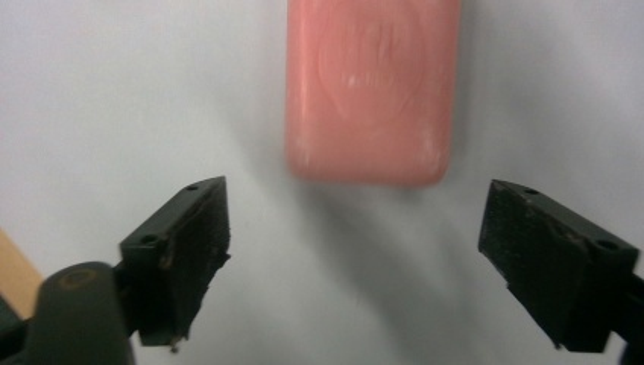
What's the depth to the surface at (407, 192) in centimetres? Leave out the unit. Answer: 13.5
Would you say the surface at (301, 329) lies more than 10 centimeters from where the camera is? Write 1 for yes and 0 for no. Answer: 1
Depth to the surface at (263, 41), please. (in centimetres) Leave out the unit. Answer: 13.0
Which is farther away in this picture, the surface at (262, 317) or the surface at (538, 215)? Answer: surface at (262, 317)
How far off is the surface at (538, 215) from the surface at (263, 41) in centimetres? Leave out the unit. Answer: 11.1
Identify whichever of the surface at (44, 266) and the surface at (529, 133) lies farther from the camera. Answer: surface at (44, 266)
